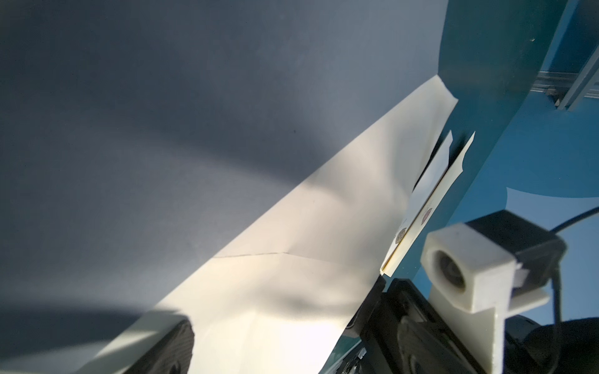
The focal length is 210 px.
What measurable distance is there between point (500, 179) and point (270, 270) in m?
0.747

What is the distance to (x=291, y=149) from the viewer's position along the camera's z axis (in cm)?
8.9

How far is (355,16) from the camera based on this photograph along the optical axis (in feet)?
0.258

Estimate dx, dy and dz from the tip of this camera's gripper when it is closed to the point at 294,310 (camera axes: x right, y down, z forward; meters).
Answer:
(-0.001, 0.027, 0.063)

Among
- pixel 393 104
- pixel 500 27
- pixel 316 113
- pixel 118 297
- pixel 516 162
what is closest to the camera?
pixel 118 297

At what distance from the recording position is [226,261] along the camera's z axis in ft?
0.306

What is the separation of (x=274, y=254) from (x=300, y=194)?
3.4cm

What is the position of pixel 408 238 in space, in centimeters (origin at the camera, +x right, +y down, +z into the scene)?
(17.6, 5.6, 32.8)

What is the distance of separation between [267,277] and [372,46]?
0.119 meters

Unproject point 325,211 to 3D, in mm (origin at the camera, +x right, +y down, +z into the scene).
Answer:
(18, 6, 126)

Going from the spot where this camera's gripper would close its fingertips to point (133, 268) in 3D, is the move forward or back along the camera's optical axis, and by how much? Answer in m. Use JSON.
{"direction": "back", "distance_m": 0.028}

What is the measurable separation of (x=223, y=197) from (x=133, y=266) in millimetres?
34

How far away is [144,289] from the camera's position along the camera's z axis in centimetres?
7.3

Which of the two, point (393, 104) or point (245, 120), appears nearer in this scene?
point (245, 120)

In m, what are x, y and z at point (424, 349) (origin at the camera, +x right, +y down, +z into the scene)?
(0.045, 0.048, 0.073)

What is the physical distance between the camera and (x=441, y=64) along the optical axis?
14.4 centimetres

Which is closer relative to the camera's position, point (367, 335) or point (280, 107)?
point (280, 107)

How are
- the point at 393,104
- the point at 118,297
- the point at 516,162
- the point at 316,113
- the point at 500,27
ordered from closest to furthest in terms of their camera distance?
the point at 118,297 < the point at 316,113 < the point at 393,104 < the point at 500,27 < the point at 516,162

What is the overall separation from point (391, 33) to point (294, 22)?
0.056 m

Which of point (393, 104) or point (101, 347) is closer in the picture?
point (101, 347)

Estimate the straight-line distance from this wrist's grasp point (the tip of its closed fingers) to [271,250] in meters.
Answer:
0.033

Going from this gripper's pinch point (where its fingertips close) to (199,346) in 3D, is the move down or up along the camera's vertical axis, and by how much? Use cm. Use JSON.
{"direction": "down", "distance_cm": 1.8}

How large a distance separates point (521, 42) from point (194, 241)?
41.7 centimetres

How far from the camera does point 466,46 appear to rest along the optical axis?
0.159 metres

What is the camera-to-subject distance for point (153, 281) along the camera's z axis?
0.074 metres

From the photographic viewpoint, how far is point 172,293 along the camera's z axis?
81mm

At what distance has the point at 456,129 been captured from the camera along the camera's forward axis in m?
0.240
